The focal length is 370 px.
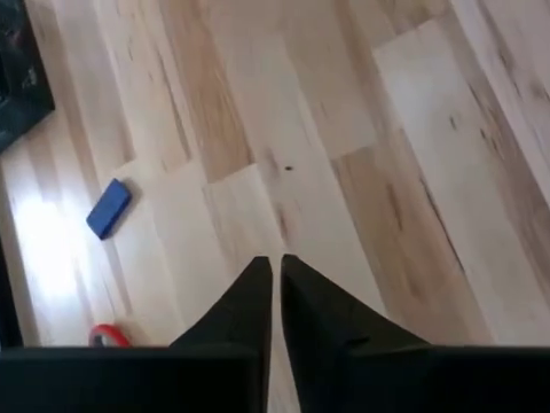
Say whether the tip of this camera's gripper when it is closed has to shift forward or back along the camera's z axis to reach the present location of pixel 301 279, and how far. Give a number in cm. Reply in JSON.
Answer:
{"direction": "back", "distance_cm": 2.2}

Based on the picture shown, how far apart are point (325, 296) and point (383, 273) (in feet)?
0.470

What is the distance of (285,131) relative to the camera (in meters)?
0.233

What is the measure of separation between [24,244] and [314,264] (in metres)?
0.272

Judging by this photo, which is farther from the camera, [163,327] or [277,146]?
[163,327]

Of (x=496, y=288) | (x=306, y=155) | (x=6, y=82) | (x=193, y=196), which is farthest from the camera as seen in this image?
(x=6, y=82)

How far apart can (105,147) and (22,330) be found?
19.2 centimetres

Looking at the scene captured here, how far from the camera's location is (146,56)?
0.274m

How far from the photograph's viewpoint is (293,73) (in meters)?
0.231

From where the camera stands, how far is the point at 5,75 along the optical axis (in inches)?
12.66

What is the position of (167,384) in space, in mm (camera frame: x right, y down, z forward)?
(-10, 17, 35)

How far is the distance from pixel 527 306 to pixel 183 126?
0.744 ft

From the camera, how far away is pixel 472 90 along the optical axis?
196 mm

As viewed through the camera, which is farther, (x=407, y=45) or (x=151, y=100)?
(x=151, y=100)

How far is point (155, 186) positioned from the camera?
10.62 inches

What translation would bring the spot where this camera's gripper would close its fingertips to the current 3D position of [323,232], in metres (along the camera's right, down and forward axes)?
(0.027, -0.005, 0.114)

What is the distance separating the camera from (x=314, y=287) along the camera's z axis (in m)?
0.083

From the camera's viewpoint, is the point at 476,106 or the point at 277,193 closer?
the point at 476,106

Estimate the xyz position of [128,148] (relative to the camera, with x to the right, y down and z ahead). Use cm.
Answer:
(-11.3, -4.5, 28.0)

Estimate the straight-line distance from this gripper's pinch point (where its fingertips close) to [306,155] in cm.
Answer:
13.0

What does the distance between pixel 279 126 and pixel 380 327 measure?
0.184 metres

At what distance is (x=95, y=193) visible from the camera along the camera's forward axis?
11.49 inches

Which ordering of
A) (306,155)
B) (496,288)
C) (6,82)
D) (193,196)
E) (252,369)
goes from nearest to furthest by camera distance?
(252,369) < (496,288) < (306,155) < (193,196) < (6,82)

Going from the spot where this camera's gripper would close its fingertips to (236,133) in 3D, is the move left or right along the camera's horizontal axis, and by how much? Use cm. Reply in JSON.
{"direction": "left", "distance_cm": 2.7}

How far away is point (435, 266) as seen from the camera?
0.202 m

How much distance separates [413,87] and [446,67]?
0.060 feet

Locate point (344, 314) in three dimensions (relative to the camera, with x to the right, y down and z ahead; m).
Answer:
(0.013, 0.020, 0.071)
